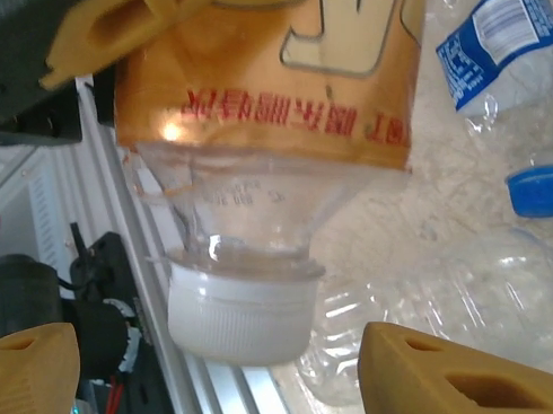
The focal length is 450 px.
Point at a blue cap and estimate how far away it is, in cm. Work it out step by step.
Position in the image: (543, 192)
Endpoints: (542, 167), (546, 217)
Span in pixels = sqrt((546 - 542)^2 + (217 - 167)^2) = 50 px
Real span: about 2.4 cm
Distance from the camera = focal length * real span / span in pixels = 450 * 2.4 / 50 = 21.6 cm
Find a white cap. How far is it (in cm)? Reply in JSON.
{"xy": [243, 322], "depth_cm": 7.6}
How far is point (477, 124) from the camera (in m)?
0.27
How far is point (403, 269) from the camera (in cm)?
27.4
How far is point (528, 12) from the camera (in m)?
0.22
